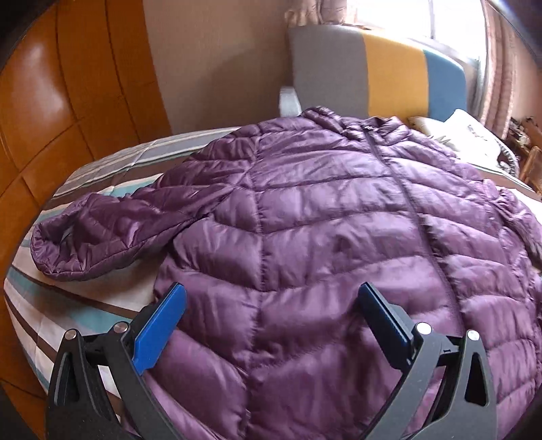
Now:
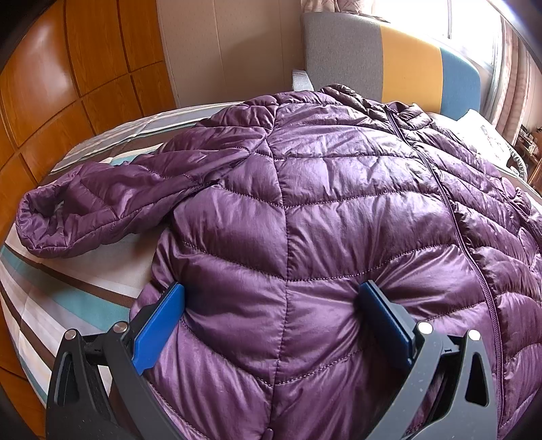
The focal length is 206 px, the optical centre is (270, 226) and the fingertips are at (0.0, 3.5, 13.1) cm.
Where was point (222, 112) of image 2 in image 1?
[210, 145]
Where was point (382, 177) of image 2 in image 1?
[349, 200]
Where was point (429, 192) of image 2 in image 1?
[394, 210]
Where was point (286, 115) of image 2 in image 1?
[267, 147]
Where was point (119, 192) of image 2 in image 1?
[126, 225]
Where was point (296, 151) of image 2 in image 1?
[273, 182]
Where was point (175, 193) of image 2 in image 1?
[173, 226]
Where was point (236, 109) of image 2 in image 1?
[223, 142]
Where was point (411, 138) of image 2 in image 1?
[385, 154]
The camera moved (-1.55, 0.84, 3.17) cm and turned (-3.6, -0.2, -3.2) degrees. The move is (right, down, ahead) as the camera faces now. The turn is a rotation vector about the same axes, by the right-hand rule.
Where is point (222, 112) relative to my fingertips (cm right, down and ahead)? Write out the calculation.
Same point in image 1: (210, 145)
Lens distortion: too large to triangulate
Depth ≈ 22.1 cm
Right of the camera ≈ -5.8 cm
Down from the camera ≈ -14.1 cm
From the fingertips = (right, down, depth) - fingertips = (-5.8, -14.1, 22.1) - (0.0, 3.5, 13.1) = (-5.8, -17.6, 9.0) cm
Between the fingers? no
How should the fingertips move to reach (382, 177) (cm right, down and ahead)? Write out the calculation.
Same point in image 1: (349, 200)
Lens distortion: too large to triangulate
Depth ≈ 14.8 cm
Right of the camera ≈ 9.3 cm
Down from the camera ≈ -4.1 cm
From the fingertips = (right, down, depth) - fingertips = (9.3, -4.1, 14.8) - (0.0, 3.5, 13.1) = (9.3, -7.6, 1.7) cm
Between the fingers? no
